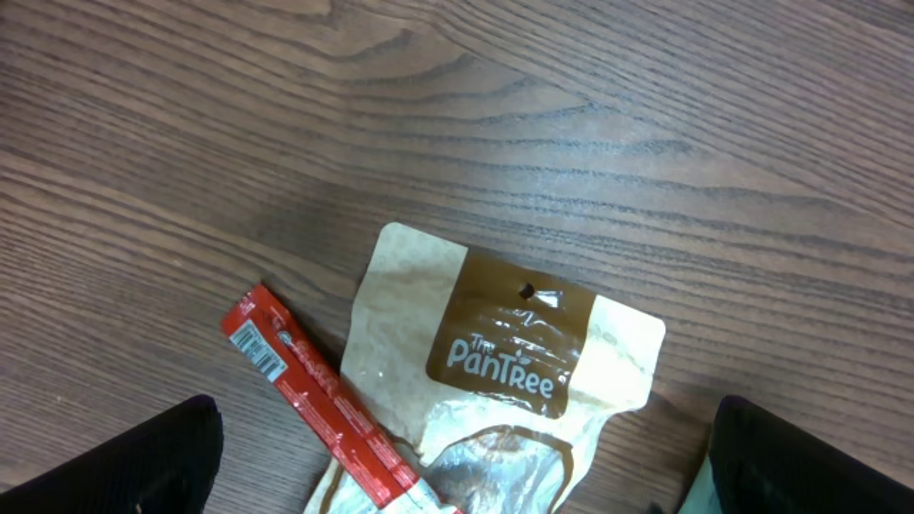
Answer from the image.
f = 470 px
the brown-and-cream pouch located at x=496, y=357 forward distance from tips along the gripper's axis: 10.6 centimeters
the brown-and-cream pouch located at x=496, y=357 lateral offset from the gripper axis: right: 1.8 centimeters
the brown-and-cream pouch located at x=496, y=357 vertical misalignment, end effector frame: down: 6.7 centimeters
